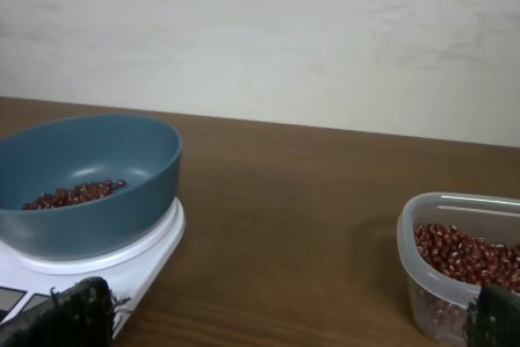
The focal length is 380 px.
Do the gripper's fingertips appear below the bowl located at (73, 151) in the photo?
yes
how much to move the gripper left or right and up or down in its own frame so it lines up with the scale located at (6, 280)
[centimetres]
23.3 centimetres left and 13.9 centimetres down
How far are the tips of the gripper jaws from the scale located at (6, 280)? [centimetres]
31.4 centimetres
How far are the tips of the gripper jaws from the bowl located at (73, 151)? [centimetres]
36.7 centimetres
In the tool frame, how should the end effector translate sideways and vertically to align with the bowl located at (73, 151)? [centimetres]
22.8 centimetres left and 7.7 centimetres down
